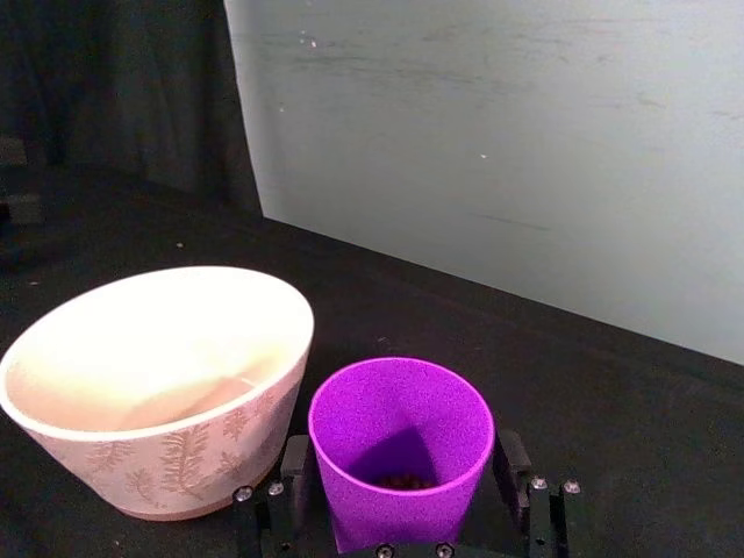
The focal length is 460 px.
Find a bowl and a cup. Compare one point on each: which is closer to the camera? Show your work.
Bowl: pixel (156, 384), depth ≈ 26.9 cm
Cup: pixel (388, 417), depth ≈ 16.6 cm
Depths: 16.6 < 26.9
Closer: cup
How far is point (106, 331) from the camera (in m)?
0.248
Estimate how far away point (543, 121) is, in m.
0.609
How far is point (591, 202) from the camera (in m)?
0.615
